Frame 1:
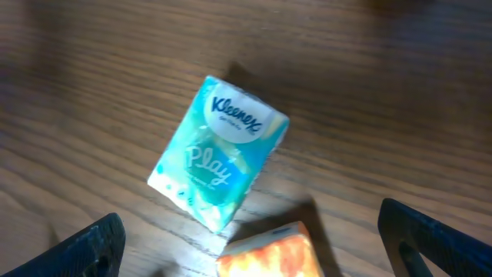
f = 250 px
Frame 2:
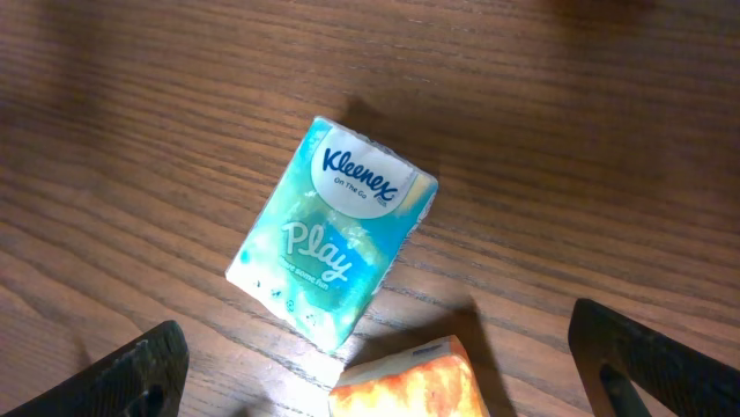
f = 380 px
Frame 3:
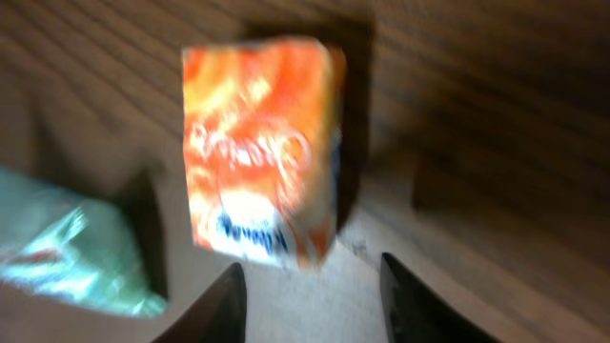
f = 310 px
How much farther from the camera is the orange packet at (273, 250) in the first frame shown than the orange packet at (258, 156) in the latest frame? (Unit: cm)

2.7

